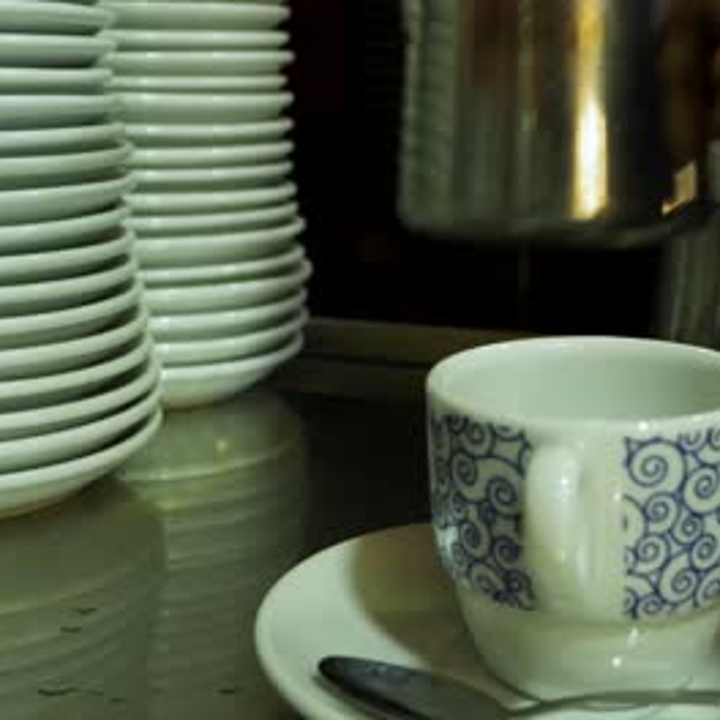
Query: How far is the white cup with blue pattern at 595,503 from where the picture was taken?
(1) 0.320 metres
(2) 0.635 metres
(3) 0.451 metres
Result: 3
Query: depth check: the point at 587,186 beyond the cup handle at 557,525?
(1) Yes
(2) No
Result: 1
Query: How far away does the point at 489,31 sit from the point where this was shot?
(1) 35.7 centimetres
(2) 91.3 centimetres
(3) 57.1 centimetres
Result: 3
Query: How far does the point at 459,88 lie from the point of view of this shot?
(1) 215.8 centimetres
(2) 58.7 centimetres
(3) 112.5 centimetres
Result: 2
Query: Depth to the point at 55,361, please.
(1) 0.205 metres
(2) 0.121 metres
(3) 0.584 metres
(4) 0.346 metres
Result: 3
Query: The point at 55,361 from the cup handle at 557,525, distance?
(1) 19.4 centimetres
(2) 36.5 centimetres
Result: 1
